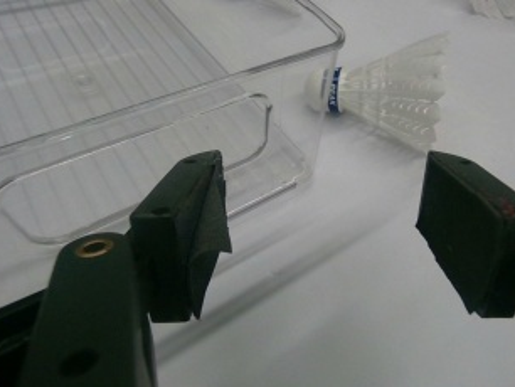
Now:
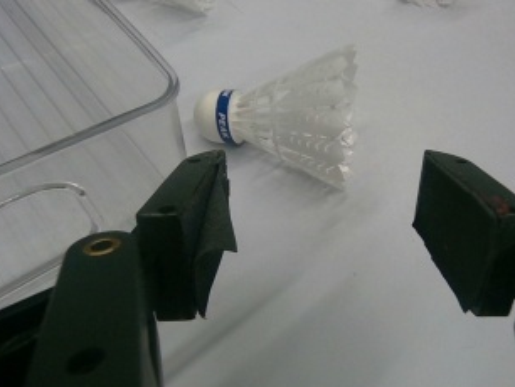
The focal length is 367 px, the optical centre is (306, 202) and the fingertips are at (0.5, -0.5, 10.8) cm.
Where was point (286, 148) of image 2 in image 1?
[385, 115]
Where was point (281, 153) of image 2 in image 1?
[380, 119]
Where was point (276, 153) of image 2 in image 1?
[375, 120]
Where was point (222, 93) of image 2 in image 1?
[334, 68]
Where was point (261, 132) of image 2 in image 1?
[366, 99]
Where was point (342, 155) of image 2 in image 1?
[439, 117]
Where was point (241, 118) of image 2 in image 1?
[348, 89]
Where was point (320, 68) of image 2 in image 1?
[419, 48]
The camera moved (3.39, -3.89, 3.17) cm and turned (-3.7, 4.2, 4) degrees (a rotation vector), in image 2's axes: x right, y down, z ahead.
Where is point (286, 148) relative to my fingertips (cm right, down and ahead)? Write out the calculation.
Same point in image 1: (385, 115)
Lens distortion: small
Corrected for the turn = (385, 115) rotated by (3.7, -4.2, -4) degrees = (351, 86)
Shift in x = 351 − 286 = 65 px
Pixels from centre = 351 − 306 = 45 px
Depth = (focal length × move right − pixels from centre × move ahead) / shift = (367 × 3.39 − 45 × 3.17) / 65 = (1244.13 − 142.65) / 65 = 1101.48 / 65 = 16.9 cm
Right of the camera = (x − centre x) × depth / focal length = (286 − 306) × 16.9 / 367 = -0.9 cm
Down from the camera = (y − centre y) × depth / focal length = (148 − 202) × 16.9 / 367 = -2.5 cm
From the fingertips = (right, down, depth) − fingertips = (-0.9, -2.5, 16.9) − (0.5, -0.5, 10.8) = (-1.4, -2.0, 6.1) cm
Would closing now pinch that exact spot? no
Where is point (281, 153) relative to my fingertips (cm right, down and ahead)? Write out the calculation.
Same point in image 1: (380, 119)
Lens distortion: small
Corrected for the turn = (380, 119) rotated by (3.7, -4.2, -4) degrees = (347, 91)
Shift in x = 347 − 281 = 66 px
Pixels from centre = 347 − 306 = 41 px
Depth = (focal length × move right − pixels from centre × move ahead) / shift = (367 × 3.39 − 41 × 3.17) / 66 = (1244.13 − 129.97) / 66 = 1114.16 / 66 = 16.9 cm
Right of the camera = (x − centre x) × depth / focal length = (281 − 306) × 16.9 / 367 = -1.2 cm
Down from the camera = (y − centre y) × depth / focal length = (153 − 202) × 16.9 / 367 = -2.3 cm
From the fingertips = (right, down, depth) − fingertips = (-1.2, -2.3, 16.9) − (0.5, -0.5, 10.8) = (-1.7, -1.8, 6.1) cm
Would closing now pinch that exact spot? no
